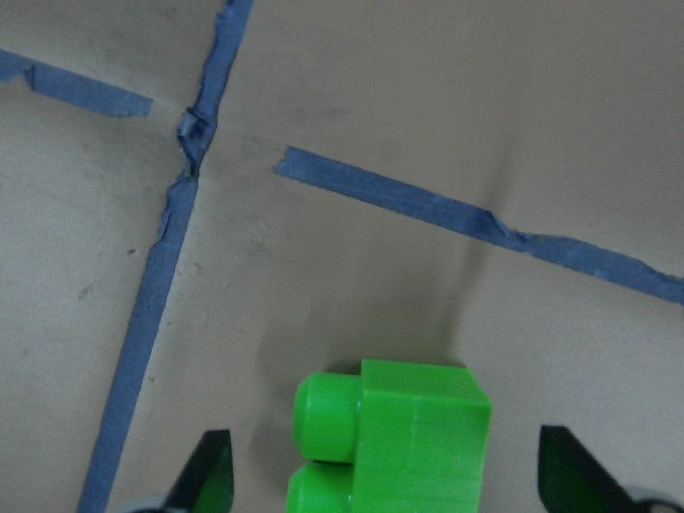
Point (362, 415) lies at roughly 14.4cm from the camera.
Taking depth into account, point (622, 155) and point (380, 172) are 8.1cm apart.
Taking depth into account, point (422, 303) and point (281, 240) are 5.3cm apart.
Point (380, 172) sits 16.9cm from the camera.
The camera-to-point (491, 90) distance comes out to 16.5cm.
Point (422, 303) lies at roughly 17.4cm from the camera.
